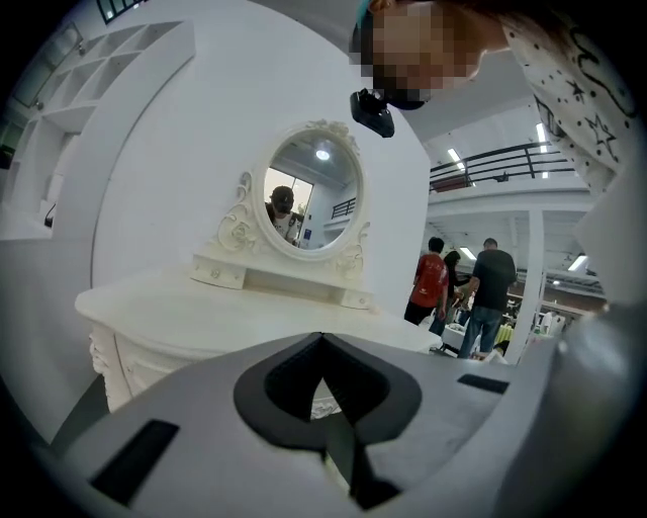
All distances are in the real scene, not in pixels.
pixel (365, 308) → pixel (447, 142) length:
530.2 cm
pixel (336, 232) → pixel (440, 193) length:
320.6 cm
pixel (398, 138) → pixel (321, 156) length:
67.9 cm
far object pixel (440, 193) vs pixel (321, 156):
pixel (440, 193)
farther of pixel (365, 308) and pixel (262, 212):
pixel (365, 308)
